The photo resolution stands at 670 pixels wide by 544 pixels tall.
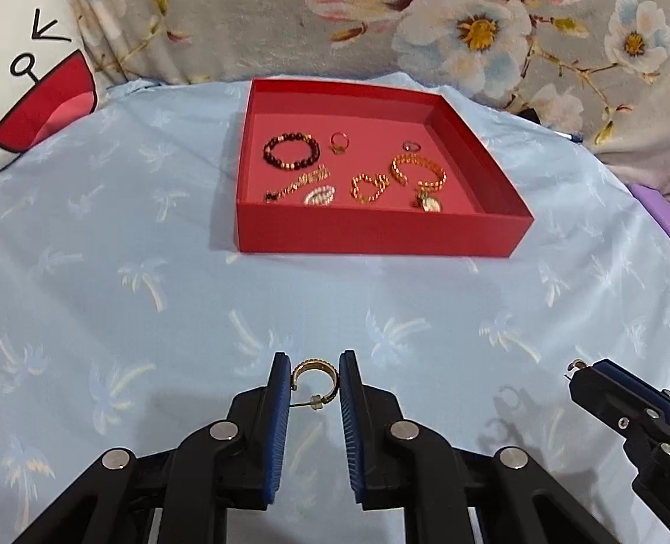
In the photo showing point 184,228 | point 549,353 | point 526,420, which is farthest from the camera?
point 184,228

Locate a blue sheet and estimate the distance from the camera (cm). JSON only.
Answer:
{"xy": [79, 252], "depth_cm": 23.3}

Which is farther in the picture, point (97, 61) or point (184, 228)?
point (97, 61)

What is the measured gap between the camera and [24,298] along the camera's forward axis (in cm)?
19.1

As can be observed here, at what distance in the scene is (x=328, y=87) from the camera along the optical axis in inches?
15.47

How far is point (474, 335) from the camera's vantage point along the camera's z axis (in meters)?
0.238

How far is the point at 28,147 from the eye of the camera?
31.9cm

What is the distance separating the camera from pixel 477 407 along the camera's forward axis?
197 millimetres

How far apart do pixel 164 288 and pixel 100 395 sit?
0.088 metres

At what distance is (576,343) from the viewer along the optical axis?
24.3 cm

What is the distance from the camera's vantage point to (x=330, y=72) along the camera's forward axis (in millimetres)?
503

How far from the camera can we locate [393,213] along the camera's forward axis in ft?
0.809

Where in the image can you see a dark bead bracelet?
(292, 151)

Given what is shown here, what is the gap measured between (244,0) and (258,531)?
1.889 feet

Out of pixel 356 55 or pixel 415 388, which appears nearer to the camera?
pixel 415 388

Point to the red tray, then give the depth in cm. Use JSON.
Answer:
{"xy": [371, 239], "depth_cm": 26.5}

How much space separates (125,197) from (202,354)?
18.8cm

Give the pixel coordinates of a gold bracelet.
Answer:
(421, 170)

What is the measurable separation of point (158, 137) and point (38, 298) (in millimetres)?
235

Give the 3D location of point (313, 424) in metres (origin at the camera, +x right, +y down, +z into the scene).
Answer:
(-0.011, 0.081, 0.179)

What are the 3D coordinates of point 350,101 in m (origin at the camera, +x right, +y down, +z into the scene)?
(0.021, -0.212, 0.412)
